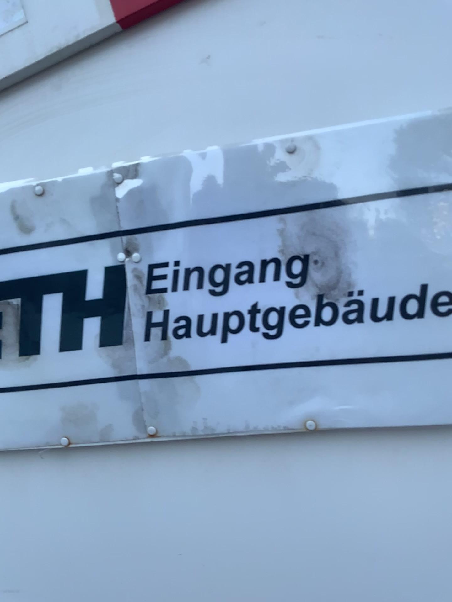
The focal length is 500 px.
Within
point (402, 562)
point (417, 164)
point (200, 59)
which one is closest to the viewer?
point (417, 164)

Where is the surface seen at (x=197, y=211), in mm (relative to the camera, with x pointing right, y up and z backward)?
(-29, 88, -532)

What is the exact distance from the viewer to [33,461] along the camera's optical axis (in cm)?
61

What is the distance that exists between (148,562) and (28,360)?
272 mm

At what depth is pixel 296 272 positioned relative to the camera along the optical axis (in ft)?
1.67

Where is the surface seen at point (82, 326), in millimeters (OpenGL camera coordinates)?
(-160, -37, -562)

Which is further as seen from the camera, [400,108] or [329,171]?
[400,108]

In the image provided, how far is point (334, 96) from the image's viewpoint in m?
0.54

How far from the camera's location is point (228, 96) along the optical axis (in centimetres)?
57

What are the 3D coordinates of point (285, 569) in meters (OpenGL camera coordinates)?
(0.06, -0.30, -0.54)

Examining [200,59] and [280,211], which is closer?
[280,211]

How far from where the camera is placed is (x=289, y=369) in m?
0.52

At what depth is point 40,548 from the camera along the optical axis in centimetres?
61

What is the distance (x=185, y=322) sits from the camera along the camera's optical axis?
0.54m

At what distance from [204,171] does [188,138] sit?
0.08 metres

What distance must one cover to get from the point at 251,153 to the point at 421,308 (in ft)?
0.77

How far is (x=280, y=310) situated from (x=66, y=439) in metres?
0.30

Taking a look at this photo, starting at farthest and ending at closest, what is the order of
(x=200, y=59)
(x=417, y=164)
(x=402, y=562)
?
(x=200, y=59) > (x=402, y=562) > (x=417, y=164)

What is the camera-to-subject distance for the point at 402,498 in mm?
528

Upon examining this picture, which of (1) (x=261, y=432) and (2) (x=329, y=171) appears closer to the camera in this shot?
(2) (x=329, y=171)

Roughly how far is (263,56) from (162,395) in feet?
1.30

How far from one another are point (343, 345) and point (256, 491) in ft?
0.64

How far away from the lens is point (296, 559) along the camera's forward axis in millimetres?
541
